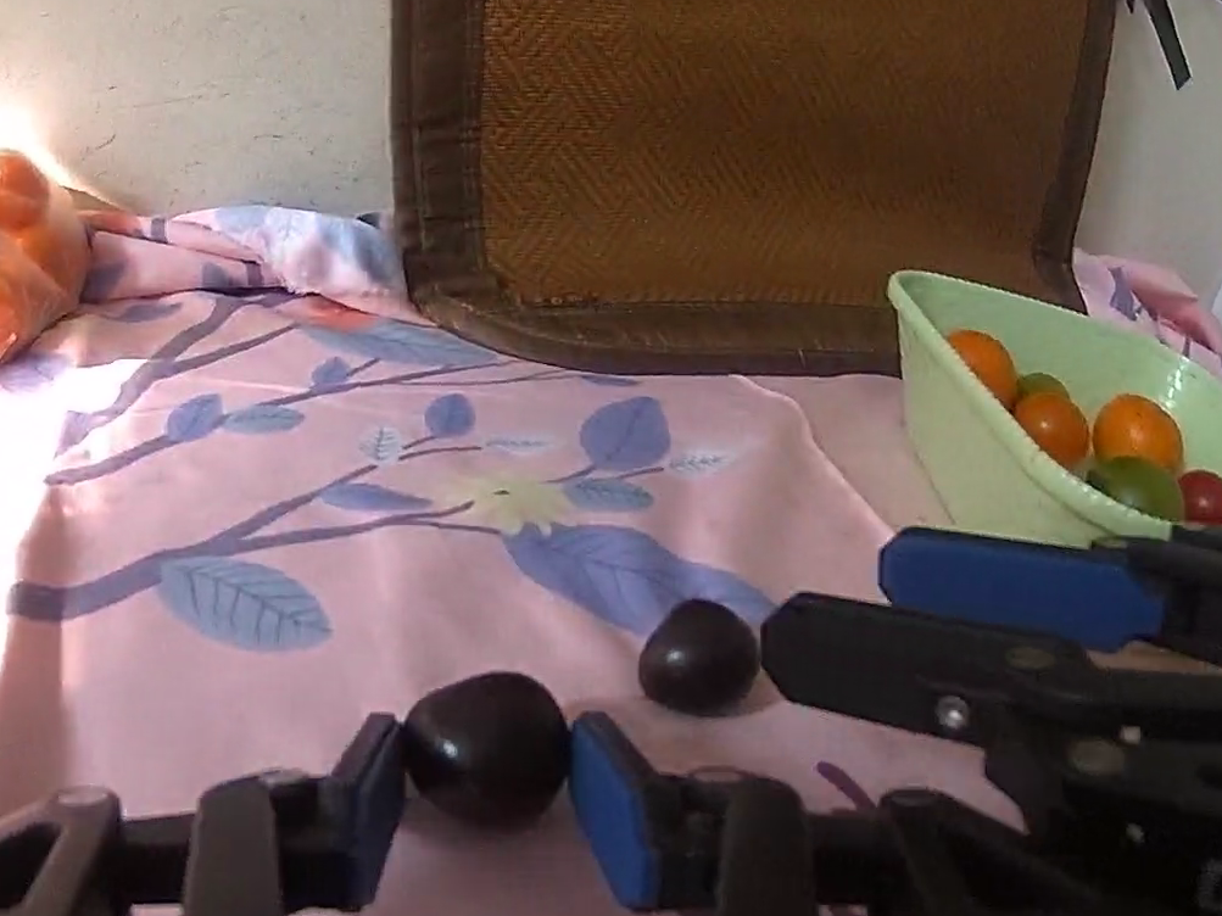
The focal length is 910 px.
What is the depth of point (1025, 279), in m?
0.432
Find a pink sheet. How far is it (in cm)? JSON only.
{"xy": [149, 558], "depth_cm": 20.4}
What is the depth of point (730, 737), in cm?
18.4
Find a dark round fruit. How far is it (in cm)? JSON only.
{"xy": [487, 744], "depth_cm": 14.1}
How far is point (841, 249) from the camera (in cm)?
40.2
